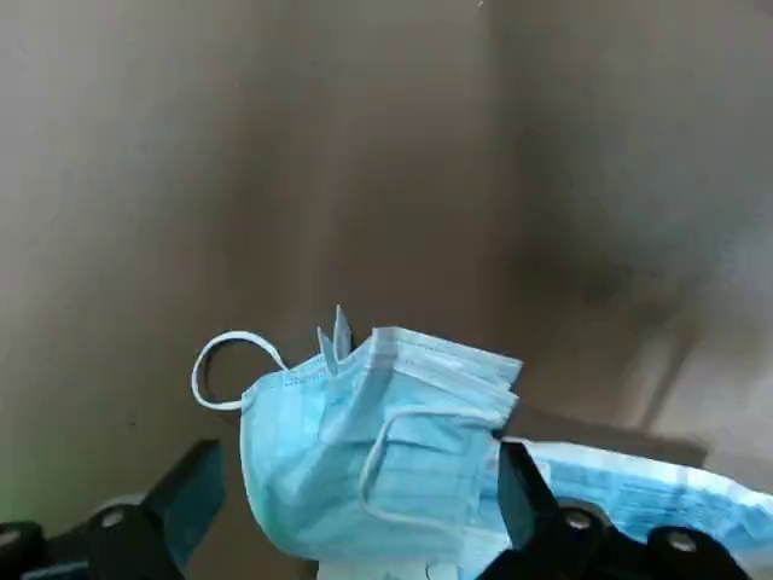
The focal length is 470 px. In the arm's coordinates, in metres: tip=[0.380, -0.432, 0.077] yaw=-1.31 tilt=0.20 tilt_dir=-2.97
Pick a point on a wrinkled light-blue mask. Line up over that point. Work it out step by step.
Wrinkled light-blue mask: pixel (368, 441)
Where the gripper would land: (373, 378)
Error right in the image ≈ -0.003 m
Error up in the image ≈ -0.033 m
Image right, in the arm's axes = (cos(yaw), sin(yaw)) = (cos(-1.31), sin(-1.31)) = (0.258, -0.966)
Image up, in the arm's axes = (-sin(yaw), cos(yaw)) = (0.966, 0.258)
Move = error right × image right + error up × image up = -0.003 × (0.258, -0.966) + (-0.033) × (0.966, 0.258) = (-0.033, -0.006) m
Goal = tip + move = (0.380, -0.432) + (-0.033, -0.006) = (0.347, -0.438) m
Distance to move = √((-0.033)² + (-0.006)²) = 0.034 m
Lined up already (within 0.02 m)? 0.034 ≥ 0.02, so no
